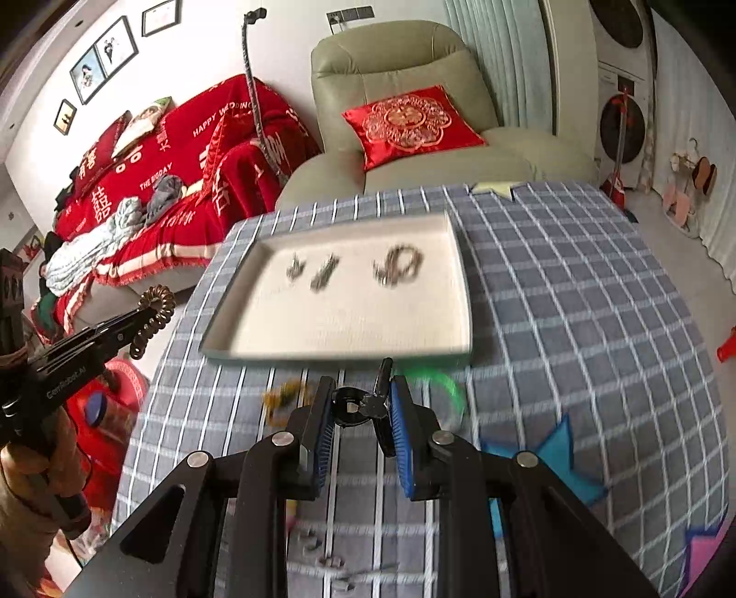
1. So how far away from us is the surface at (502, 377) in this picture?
0.22 m.
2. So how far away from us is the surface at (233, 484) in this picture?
0.06 m.
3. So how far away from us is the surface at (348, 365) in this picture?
0.25 m.
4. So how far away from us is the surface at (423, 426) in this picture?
0.08 m.
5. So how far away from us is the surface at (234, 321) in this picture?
0.35 m.
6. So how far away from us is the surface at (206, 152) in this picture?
1.20 m.
